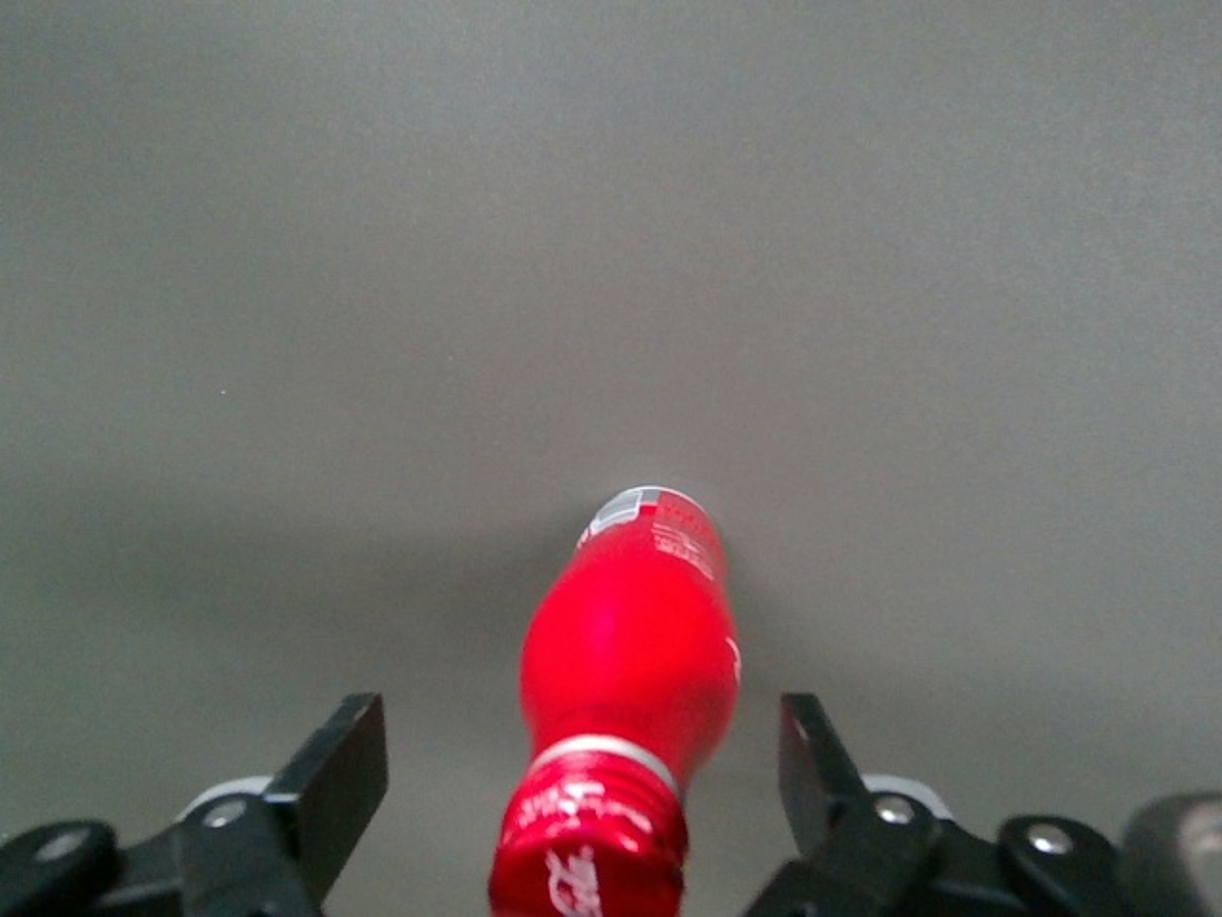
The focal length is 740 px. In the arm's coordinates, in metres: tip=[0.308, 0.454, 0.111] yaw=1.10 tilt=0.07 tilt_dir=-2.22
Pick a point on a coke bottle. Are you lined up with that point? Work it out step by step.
Coke bottle: at (631, 654)
Going straight down, the gripper lands at: (573, 712)
Offset right in the image ≈ 0.013 m
Offset up in the image ≈ 0.016 m
Image right, in the arm's axes = (cos(yaw), sin(yaw)) = (cos(1.10), sin(1.10)) = (0.454, 0.891)
Image up, in the arm's axes = (-sin(yaw), cos(yaw)) = (-0.891, 0.454)
Move = offset right × image right + offset up × image up = 0.013 × (0.454, 0.891) + 0.016 × (-0.891, 0.454) = (-0.008, 0.019) m
Goal = tip + move = (0.308, 0.454) + (-0.008, 0.019) = (0.300, 0.473) m
Length of the move = √((-0.008)² + 0.019²) = 0.021 m
Lined up (within 0.02 m)? 0.021 ≥ 0.02, so no
